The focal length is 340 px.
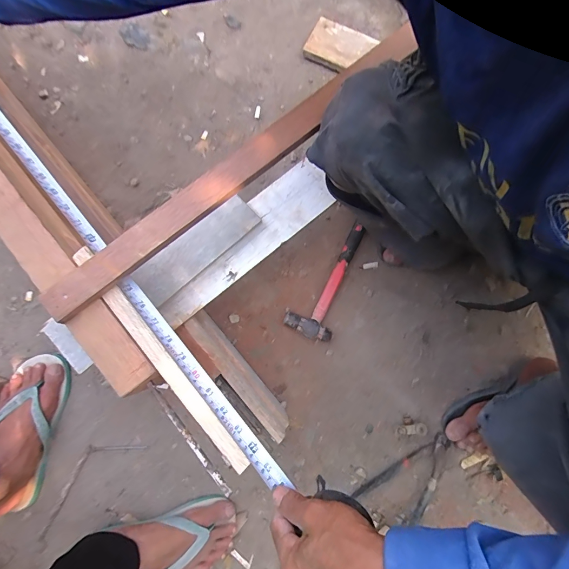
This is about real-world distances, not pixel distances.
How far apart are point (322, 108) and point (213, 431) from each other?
38.2cm

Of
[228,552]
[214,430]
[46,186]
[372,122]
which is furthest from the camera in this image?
[228,552]

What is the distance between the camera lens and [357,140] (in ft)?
1.104

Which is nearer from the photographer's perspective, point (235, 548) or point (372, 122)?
point (372, 122)

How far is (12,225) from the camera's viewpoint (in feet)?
1.265

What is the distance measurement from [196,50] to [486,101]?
0.696m

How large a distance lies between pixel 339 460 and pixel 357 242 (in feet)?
1.364

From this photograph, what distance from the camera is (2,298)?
653mm

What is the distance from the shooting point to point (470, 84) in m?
0.242

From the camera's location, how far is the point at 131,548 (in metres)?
0.530

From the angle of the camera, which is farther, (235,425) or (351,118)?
(235,425)

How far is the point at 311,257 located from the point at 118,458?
0.522m

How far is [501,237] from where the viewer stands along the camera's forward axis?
0.394 m

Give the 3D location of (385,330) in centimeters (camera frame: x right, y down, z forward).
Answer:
(20.2, 9.2, 68.9)

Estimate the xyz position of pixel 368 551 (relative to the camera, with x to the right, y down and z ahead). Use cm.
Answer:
(6.4, 20.4, 26.3)

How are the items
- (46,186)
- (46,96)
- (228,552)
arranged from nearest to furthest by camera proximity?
(46,186) → (228,552) → (46,96)

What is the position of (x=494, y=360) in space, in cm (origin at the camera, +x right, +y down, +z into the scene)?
(41.0, 14.8, 67.2)

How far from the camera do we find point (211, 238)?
52.7 centimetres

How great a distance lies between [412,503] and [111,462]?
55.6 centimetres

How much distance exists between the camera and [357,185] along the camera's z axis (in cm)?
38.6

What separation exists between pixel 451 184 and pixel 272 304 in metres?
0.405

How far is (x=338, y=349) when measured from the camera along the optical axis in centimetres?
67.7

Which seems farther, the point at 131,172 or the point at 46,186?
the point at 131,172
